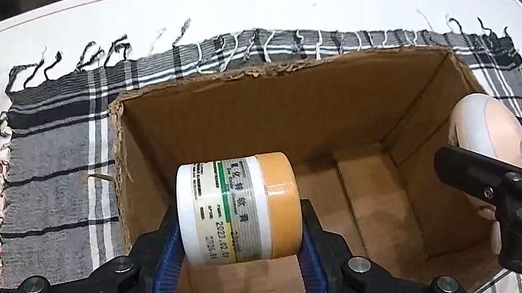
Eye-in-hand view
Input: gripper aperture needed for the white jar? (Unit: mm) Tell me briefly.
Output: Width-wise, the white jar comes in at 39 millimeters.
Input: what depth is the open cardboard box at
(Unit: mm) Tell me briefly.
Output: Along the camera's viewing axis, the open cardboard box is 187 millimeters out.
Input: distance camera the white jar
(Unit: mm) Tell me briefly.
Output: The z-distance from the camera to the white jar is 91 millimeters.
